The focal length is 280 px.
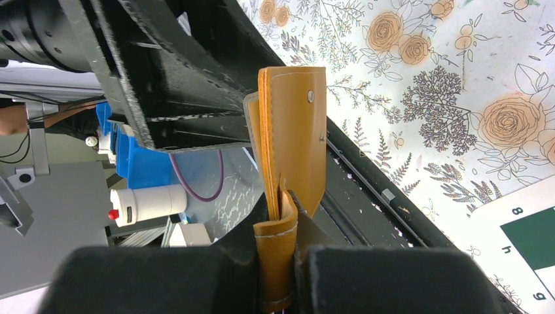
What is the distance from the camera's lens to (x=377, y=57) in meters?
0.30

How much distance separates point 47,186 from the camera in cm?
213.1

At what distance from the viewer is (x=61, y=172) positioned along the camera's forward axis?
225.8 cm

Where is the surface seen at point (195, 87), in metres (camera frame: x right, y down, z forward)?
(-0.043, -0.037, 0.145)

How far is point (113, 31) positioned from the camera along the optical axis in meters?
0.12

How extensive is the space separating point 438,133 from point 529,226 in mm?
100

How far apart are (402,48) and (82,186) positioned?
8.679 feet

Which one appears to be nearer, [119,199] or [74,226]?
[119,199]

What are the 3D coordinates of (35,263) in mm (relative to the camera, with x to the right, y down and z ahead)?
(-1558, 661, 1784)

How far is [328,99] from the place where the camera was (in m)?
0.36

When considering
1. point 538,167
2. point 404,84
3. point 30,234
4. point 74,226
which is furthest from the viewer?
point 74,226

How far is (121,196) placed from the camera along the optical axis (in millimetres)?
652

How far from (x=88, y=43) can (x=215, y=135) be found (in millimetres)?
74

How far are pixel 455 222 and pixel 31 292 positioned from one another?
2.33 m

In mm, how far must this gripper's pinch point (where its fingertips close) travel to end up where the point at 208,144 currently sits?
52

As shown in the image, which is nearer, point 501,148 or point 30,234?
point 501,148

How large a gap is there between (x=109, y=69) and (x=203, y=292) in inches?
5.46

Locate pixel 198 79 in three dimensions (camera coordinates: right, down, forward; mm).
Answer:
(-41, -40, 141)

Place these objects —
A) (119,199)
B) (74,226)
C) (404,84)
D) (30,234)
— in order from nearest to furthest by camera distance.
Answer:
1. (404,84)
2. (119,199)
3. (30,234)
4. (74,226)

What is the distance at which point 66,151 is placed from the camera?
7.824 feet

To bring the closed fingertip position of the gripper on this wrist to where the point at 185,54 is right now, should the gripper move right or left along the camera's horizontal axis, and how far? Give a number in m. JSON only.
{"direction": "left", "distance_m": 0.041}

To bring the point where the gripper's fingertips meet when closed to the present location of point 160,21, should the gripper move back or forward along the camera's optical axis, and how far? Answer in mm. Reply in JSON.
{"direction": "back", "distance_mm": 33}

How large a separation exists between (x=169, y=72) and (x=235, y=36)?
0.180 feet

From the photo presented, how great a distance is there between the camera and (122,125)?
156mm

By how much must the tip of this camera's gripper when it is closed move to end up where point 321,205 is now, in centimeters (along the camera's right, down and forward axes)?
(5.5, 4.2, 23.0)

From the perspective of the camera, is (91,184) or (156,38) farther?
(91,184)

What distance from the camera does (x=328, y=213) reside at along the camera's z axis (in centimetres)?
37.2
